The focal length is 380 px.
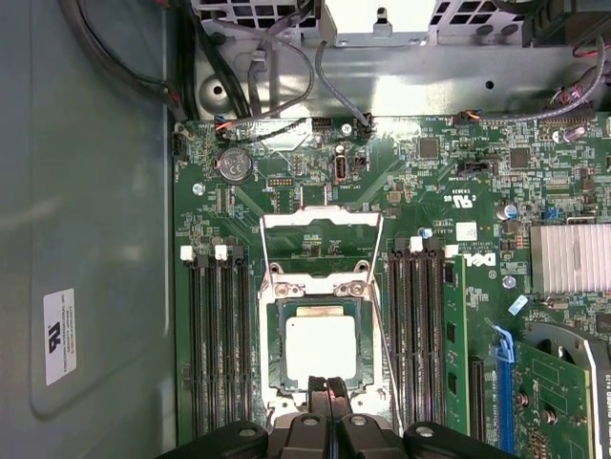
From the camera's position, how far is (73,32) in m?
0.140

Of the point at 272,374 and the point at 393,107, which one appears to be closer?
the point at 272,374

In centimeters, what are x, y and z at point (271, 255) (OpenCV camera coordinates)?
(-2.1, 1.4, 23.8)

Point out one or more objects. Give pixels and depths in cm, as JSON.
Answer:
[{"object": "cpu", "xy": [322, 347], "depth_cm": 22.8}]

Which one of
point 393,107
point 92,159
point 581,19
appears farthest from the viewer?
point 393,107

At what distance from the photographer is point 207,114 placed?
10.11 inches

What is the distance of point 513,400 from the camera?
8.77 inches

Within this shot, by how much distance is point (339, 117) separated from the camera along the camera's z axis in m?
0.240

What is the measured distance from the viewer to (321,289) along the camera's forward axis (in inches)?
9.13

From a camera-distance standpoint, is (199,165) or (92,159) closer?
(92,159)

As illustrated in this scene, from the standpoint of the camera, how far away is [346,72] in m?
0.255

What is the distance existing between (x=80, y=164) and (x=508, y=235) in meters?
0.237

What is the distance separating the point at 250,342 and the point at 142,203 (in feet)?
0.344

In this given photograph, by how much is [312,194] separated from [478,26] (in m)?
0.160

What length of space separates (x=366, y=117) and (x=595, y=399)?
18.0 centimetres

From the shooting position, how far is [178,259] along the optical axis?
237 millimetres

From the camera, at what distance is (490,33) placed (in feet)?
0.841

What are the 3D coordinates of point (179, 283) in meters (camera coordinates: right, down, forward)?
(-0.080, 0.031, 0.237)
